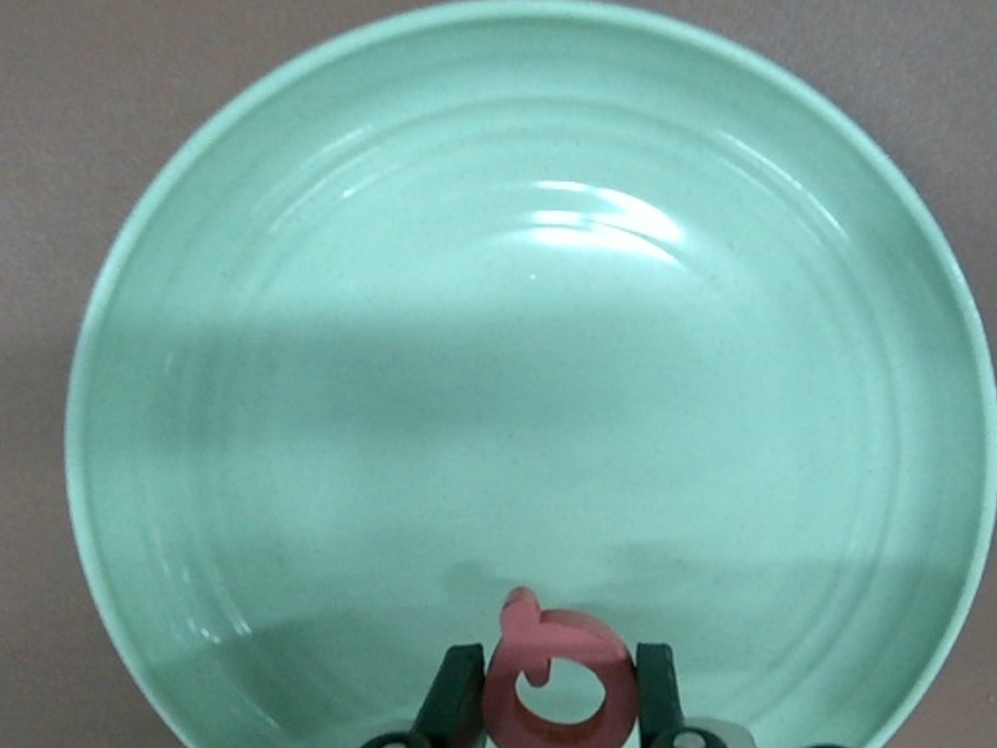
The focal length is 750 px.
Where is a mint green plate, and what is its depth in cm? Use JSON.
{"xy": [371, 333], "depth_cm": 17.0}
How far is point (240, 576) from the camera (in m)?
0.178
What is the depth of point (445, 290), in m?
0.169
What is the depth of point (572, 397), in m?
0.175
